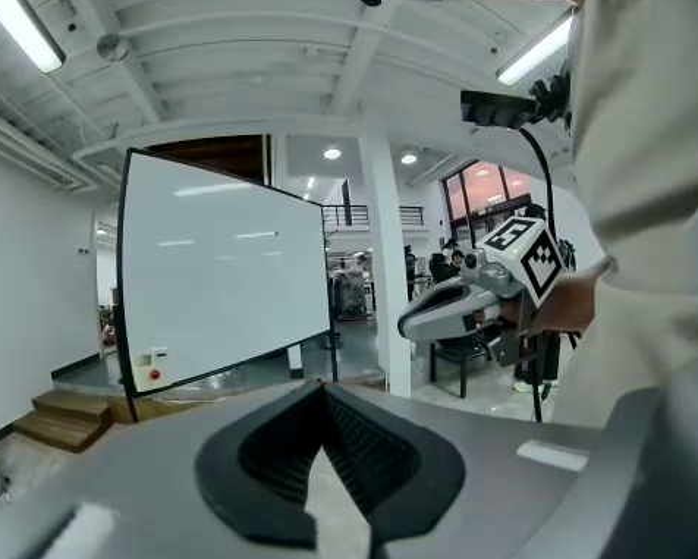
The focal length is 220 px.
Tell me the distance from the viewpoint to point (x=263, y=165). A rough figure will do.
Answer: Approximately 7ft.
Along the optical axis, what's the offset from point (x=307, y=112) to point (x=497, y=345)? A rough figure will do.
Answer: Approximately -5ft.
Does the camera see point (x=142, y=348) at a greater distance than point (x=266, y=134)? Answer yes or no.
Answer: No.
